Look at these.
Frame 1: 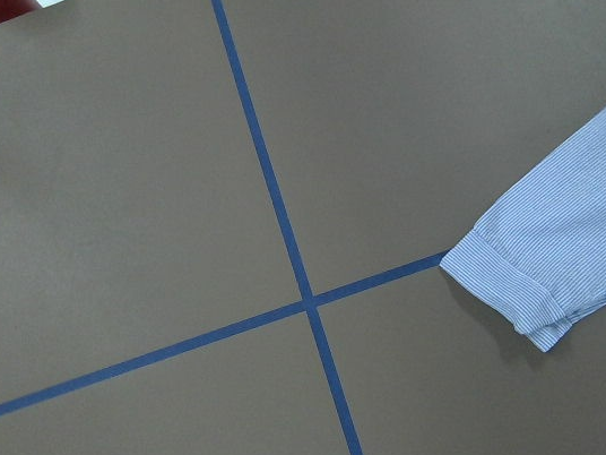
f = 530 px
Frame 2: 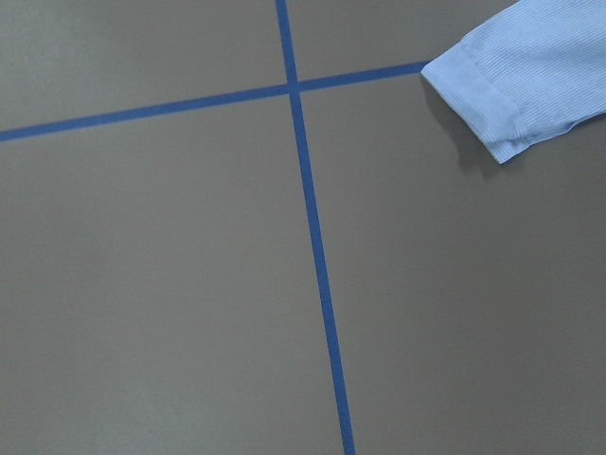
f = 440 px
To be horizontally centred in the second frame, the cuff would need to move left.
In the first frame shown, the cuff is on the right.
